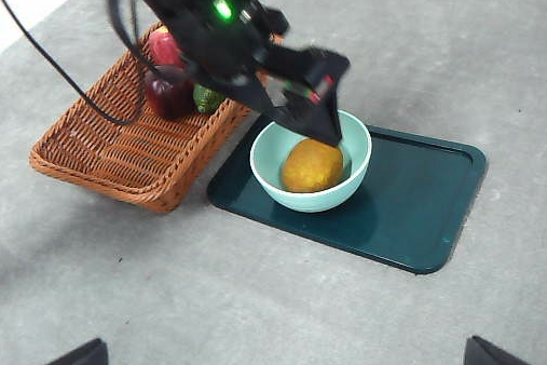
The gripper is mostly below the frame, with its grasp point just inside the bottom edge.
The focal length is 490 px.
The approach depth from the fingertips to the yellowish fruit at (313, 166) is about 35.6 cm.
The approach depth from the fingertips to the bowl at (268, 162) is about 38.1 cm.
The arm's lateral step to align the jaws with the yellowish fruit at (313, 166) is 2.6 cm right.
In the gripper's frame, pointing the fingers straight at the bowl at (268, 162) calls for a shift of 1.8 cm left and 3.6 cm down.
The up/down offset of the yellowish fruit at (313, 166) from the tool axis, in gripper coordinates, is 3.5 cm down.
